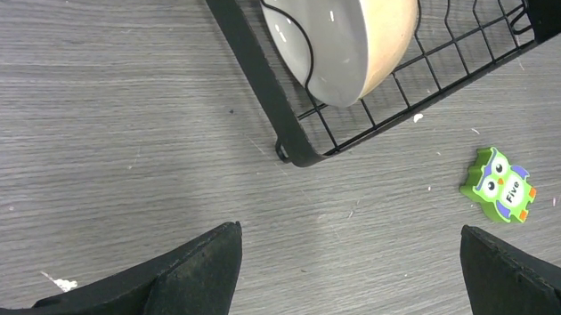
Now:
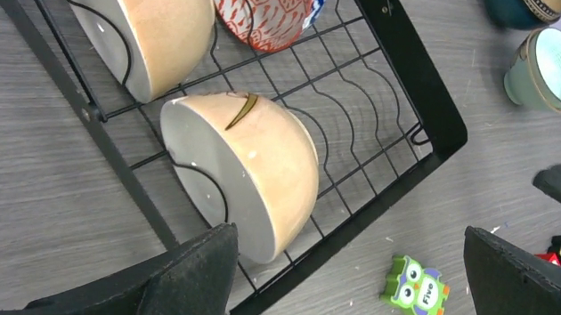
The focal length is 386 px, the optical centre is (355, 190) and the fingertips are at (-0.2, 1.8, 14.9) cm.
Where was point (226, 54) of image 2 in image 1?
out of view
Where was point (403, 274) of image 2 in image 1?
[488, 165]
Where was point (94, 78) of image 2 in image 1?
out of view
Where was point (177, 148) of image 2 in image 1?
out of view
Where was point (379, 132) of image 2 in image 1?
[477, 11]
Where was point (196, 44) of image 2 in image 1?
out of view
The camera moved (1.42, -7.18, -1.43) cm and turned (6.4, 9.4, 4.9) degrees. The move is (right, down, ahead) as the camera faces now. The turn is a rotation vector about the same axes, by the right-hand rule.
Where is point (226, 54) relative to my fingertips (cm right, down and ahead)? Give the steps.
Same point in image 1: out of view, so can't triangulate
Depth ≈ 32.3 cm
Right of the camera = (x - centre x) * depth / focal length = (226 - 355) * 32.3 / 386 = -10.8 cm
Down from the camera = (y - centre y) * depth / focal length = (54 - 190) * 32.3 / 386 = -11.4 cm
Offset = (right, down, depth) - fingertips = (-10.8, -11.4, 32.3) - (-0.2, 1.8, 14.9) = (-10.6, -13.2, 17.4) cm
Would closing now pinch that exact spot? no
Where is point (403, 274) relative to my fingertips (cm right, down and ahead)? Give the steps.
Same point in image 1: (488, 165)
Lens distortion: small
With the camera's turn undone = (488, 165) rotated by (-6.4, -9.4, -4.9) degrees = (419, 200)
Shift in y = 200 - 274 = -74 px
Pixels from centre = 200 - 190 = 10 px
Depth = (focal length * move down - pixels from centre * move ahead) / shift = (386 * (-7.18) - 10 * (-1.43)) / (-74) = (-2771.48 - (-14.3)) / (-74) = -2757.18 / (-74) = 37.3 cm
Right of the camera = (x - centre x) * depth / focal length = (403 - 355) * 37.3 / 386 = 4.6 cm
Down from the camera = (y - centre y) * depth / focal length = (274 - 190) * 37.3 / 386 = 8.1 cm
Offset = (right, down, depth) - fingertips = (4.6, 8.1, 37.3) - (-0.2, 1.8, 14.9) = (4.8, 6.3, 22.4) cm
Would closing now pinch that exact spot? no
